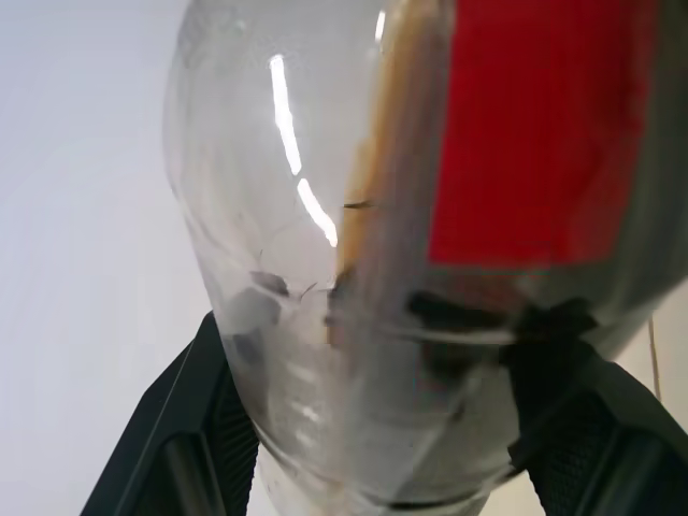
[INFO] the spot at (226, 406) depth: 7 centimetres
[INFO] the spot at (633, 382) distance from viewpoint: 8 centimetres
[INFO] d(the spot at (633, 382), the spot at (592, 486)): 2 centimetres
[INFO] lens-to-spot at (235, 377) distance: 7 centimetres
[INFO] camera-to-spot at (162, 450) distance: 6 centimetres
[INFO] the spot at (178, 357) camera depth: 7 centimetres
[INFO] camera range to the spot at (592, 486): 7 centimetres
